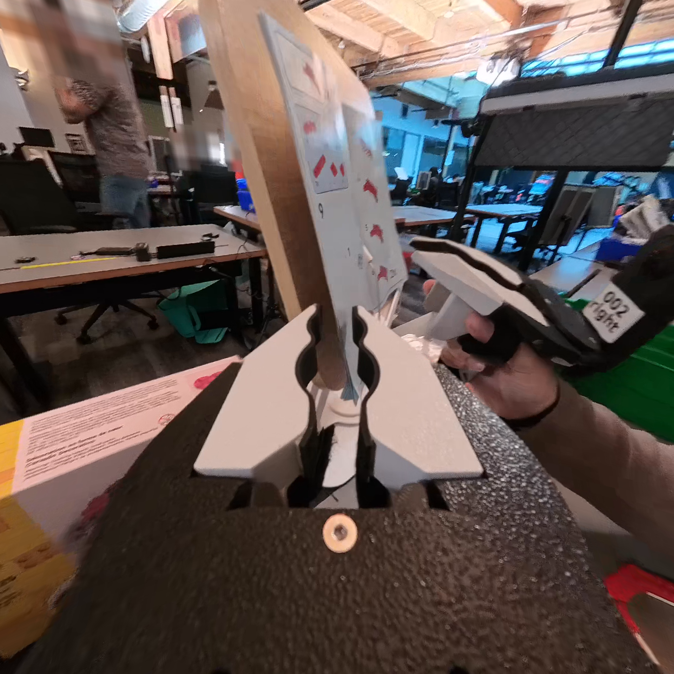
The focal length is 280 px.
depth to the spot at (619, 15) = 13ft
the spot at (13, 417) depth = 4ft
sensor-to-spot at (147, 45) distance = 16ft
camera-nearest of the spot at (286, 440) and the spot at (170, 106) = the spot at (286, 440)
